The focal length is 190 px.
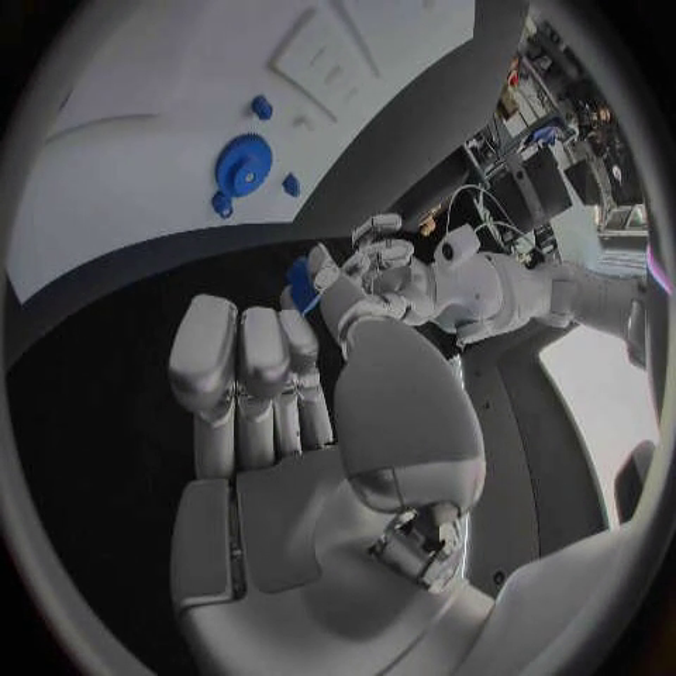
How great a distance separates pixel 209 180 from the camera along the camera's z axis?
0.459 ft

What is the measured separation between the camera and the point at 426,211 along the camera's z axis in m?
1.218

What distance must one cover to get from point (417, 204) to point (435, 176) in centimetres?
20.7

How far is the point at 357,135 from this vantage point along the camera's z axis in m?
0.215

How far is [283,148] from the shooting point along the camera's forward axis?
169 millimetres

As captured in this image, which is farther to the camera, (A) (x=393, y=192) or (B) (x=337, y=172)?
(A) (x=393, y=192)

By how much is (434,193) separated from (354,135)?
3.817 ft

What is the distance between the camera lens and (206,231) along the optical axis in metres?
0.202

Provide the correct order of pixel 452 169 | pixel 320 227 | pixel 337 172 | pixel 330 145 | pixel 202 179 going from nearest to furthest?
pixel 202 179, pixel 330 145, pixel 337 172, pixel 320 227, pixel 452 169

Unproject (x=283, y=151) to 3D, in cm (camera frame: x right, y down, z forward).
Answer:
(-5.6, -17.0, 17.3)

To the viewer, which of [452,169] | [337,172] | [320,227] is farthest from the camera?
[452,169]

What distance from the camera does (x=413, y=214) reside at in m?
1.172

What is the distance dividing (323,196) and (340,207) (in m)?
0.103

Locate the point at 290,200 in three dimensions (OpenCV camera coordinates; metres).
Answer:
(-0.066, -0.173, 0.266)

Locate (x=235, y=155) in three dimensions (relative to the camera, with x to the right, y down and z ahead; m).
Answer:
(-0.088, -0.132, 0.128)

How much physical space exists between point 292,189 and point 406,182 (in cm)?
45.1

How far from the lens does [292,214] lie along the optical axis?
30.4 cm

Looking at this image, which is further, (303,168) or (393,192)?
(393,192)

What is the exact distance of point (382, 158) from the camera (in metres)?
0.307

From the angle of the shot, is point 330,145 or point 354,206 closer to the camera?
point 330,145

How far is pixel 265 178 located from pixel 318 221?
0.826 ft

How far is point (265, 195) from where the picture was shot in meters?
0.217

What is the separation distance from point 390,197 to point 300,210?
1.242 feet
